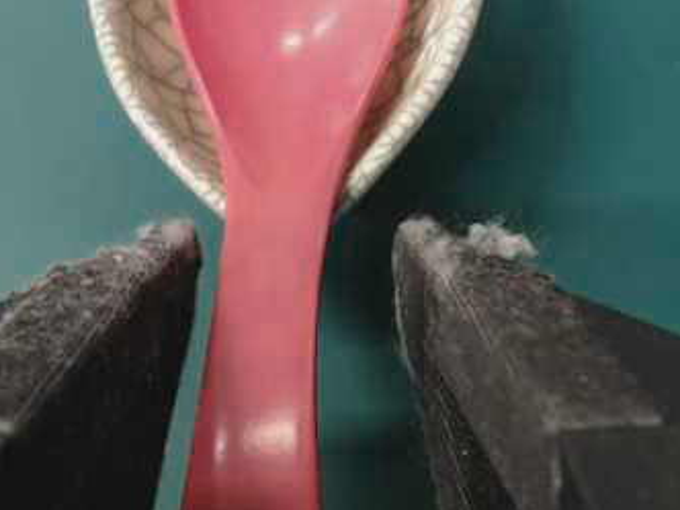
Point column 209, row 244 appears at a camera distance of 207 millimeters.
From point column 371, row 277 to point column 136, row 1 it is 57 millimeters.
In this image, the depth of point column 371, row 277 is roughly 204 millimeters.
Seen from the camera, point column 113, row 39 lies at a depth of 197 millimeters.
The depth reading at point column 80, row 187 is 215 millimeters.
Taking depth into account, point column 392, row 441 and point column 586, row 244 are 43 millimeters apart.
